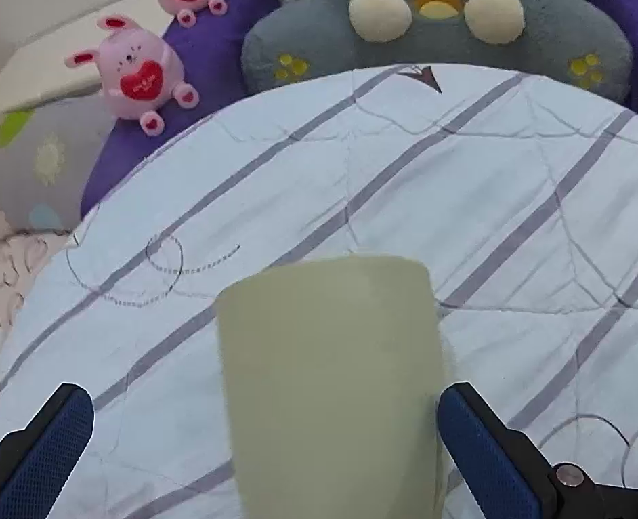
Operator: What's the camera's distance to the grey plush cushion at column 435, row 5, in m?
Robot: 0.530m
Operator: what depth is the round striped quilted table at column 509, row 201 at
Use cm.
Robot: 19.1cm
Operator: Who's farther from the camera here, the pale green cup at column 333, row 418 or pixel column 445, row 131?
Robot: Pixel column 445, row 131
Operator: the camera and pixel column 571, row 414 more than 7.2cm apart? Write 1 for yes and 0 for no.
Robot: 1
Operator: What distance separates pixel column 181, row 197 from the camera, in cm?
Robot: 23.9cm
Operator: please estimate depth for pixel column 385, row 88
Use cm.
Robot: 23.9cm
